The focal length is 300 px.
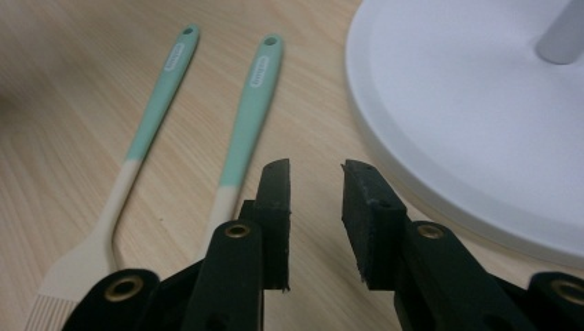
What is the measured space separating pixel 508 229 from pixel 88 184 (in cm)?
19.9

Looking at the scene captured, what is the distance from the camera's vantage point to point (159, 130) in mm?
172

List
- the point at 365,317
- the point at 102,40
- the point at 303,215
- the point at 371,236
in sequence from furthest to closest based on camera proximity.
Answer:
the point at 102,40
the point at 303,215
the point at 365,317
the point at 371,236

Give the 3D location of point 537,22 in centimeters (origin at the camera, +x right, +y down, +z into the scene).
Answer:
(13.2, -7.6, 15.9)

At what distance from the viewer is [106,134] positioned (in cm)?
17.6

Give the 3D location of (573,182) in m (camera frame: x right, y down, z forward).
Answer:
(0.113, 0.007, 0.119)

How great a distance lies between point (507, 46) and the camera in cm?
15.5

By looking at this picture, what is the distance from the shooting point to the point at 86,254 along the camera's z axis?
0.447 feet

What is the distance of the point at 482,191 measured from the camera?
0.401ft

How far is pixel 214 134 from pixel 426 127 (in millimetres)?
109

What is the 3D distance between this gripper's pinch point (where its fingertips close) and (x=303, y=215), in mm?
31

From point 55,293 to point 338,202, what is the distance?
131 millimetres

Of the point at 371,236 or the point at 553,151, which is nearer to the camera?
the point at 371,236

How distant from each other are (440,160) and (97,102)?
0.201m

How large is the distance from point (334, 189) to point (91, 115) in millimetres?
156

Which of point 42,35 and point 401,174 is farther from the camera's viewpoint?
point 42,35

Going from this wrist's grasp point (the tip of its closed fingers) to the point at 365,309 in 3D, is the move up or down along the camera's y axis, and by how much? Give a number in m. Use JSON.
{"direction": "down", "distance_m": 0.050}

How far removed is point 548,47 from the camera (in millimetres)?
144

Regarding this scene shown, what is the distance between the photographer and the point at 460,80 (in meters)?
0.149

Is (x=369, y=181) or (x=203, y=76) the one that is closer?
(x=369, y=181)

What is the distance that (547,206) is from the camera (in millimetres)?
116

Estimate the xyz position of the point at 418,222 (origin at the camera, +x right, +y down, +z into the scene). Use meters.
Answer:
(0.030, 0.014, 0.071)

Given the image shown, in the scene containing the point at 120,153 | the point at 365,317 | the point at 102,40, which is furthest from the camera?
the point at 102,40

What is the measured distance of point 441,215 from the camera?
0.129 m

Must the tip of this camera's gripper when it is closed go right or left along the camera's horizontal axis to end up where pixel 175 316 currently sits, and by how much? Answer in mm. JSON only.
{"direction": "left", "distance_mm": 33}

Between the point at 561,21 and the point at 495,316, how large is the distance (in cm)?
15.6

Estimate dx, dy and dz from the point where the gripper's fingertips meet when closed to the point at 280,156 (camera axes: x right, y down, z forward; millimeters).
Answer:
(-15, -11, 42)
